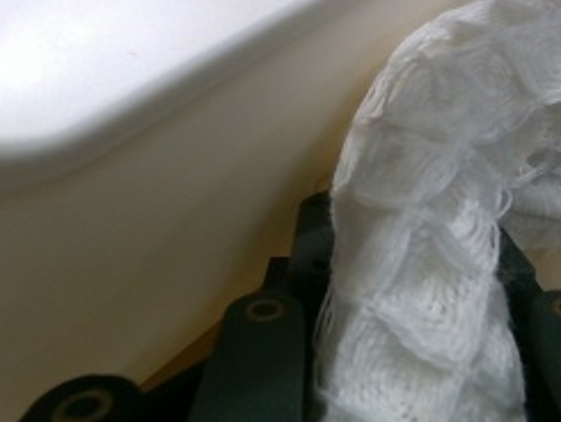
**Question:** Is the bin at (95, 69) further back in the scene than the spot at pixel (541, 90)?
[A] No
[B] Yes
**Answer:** [B]

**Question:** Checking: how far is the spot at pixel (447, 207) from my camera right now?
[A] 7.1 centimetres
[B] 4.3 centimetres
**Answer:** [A]

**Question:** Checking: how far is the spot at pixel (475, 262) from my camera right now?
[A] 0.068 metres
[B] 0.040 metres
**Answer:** [A]

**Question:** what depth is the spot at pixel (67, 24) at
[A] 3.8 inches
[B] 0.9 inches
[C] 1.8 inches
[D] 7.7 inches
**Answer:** [D]

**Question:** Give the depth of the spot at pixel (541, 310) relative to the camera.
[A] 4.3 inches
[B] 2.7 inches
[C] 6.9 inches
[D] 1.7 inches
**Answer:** [B]

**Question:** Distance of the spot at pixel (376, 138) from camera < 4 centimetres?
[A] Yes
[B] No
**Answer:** [B]

